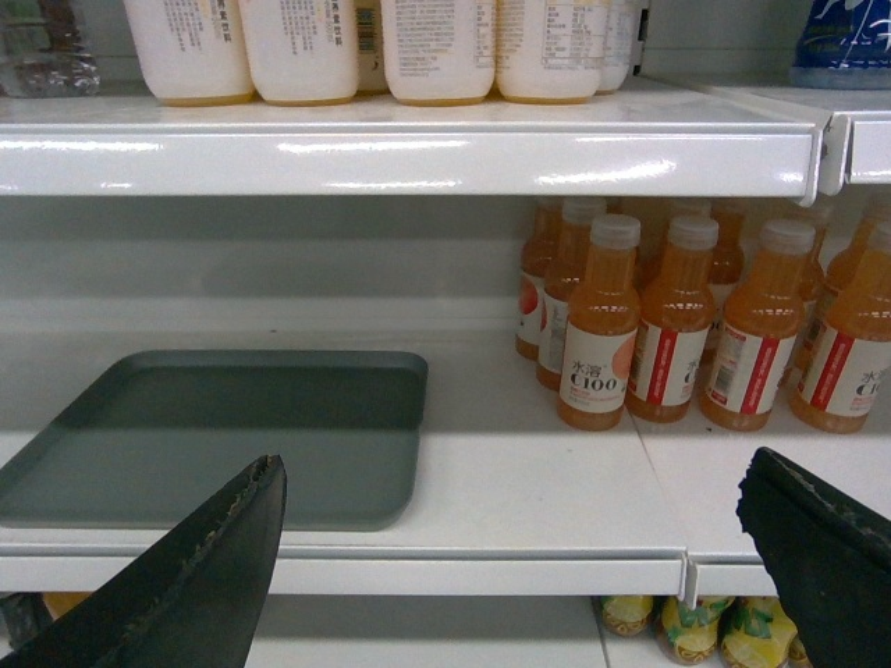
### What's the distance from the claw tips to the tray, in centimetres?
39.6 centimetres

